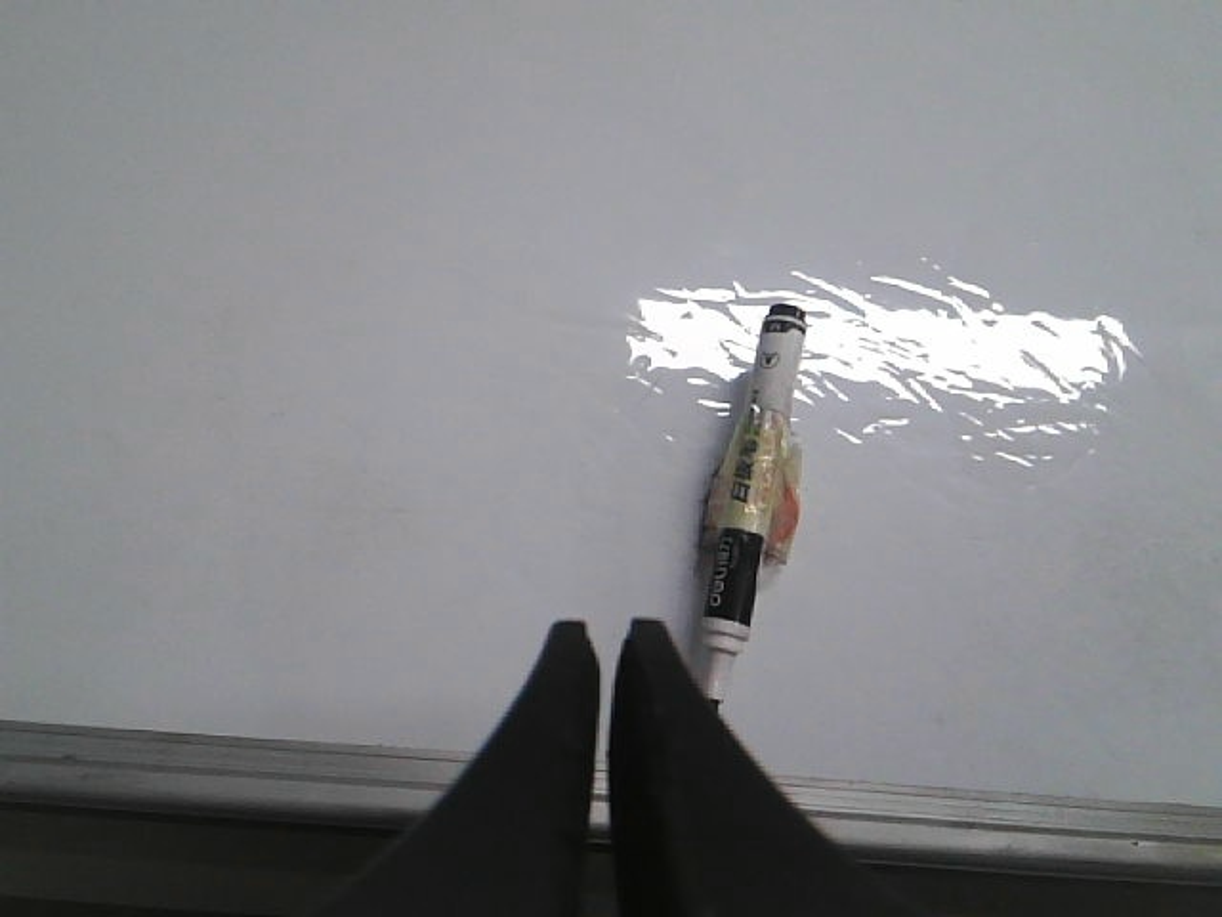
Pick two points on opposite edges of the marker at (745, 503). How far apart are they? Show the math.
Real span ≈ 2.8 cm
Edges: (709, 502), (795, 506)
Span in pixels = √((795 - 709)² + (506 - 502)²) = 86 px
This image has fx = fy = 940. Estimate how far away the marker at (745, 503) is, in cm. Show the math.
Distance = focal length × real span / span in pixels = 940 × 2.8 / 86 = 30.6 cm
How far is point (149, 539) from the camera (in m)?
0.295
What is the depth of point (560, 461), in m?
0.315
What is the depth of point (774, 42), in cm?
38.7
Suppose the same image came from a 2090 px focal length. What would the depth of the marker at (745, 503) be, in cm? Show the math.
Distance = focal length × real span / span in pixels = 2090 × 2.8 / 86 = 68.0 cm
